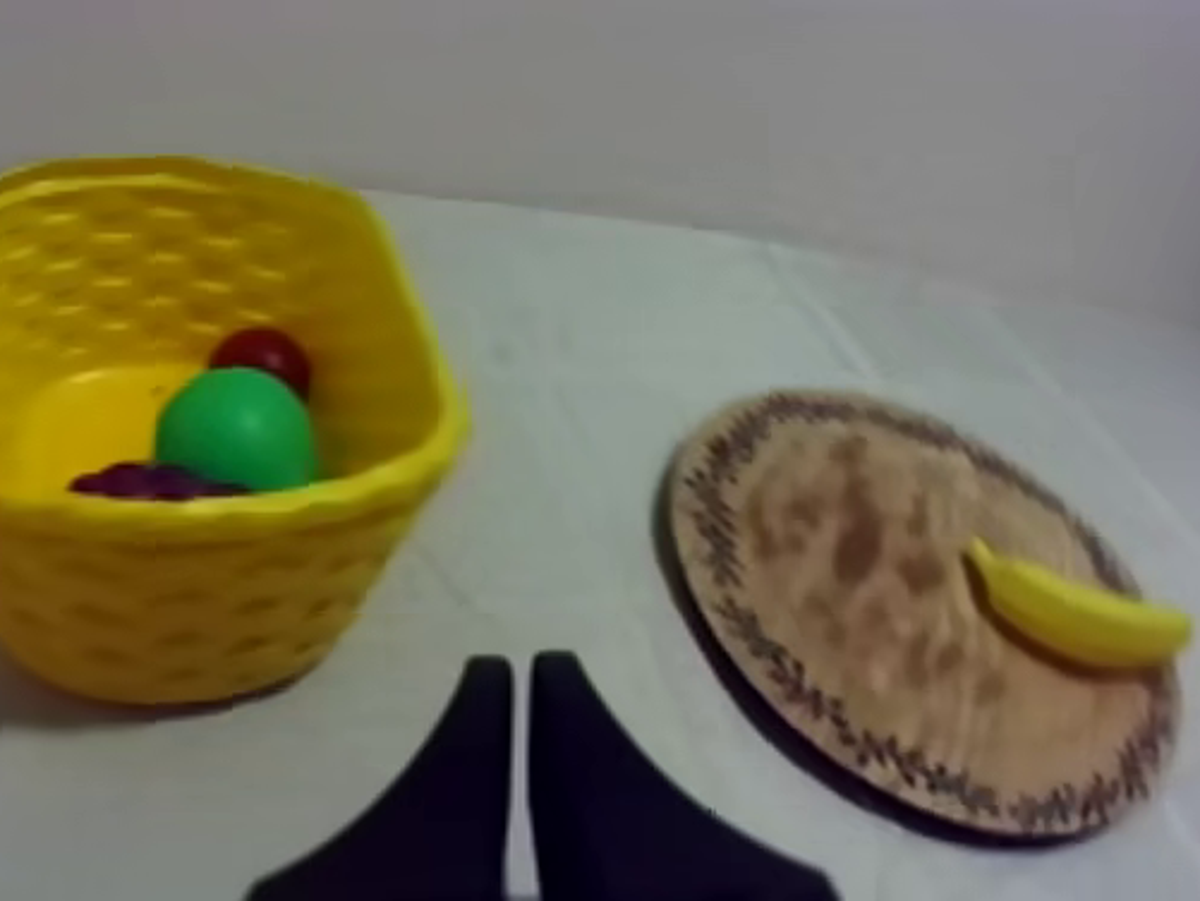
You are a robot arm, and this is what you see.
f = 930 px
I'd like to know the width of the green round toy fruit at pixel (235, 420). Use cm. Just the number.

6

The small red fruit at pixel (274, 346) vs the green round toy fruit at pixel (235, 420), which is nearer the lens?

green round toy fruit

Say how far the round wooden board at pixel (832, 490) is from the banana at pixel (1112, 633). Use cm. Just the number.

16

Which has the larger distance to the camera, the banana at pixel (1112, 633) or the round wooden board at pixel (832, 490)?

round wooden board

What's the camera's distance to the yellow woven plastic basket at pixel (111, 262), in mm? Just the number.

397

